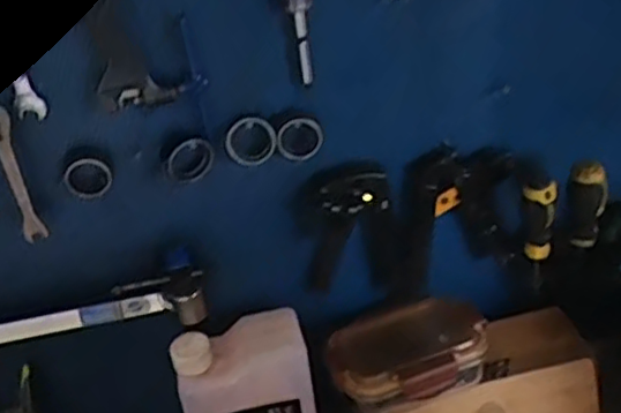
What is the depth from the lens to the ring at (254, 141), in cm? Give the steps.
Edges: (224, 141), (277, 141)
True size across the view ≈ 4.4 cm
Apparent size = 277 − 224 = 53 px
Focal length ≈ 730 px
Distance = focal length × true size ÷ apparent size = 730 × 4.4 ÷ 53 = 60.6 cm
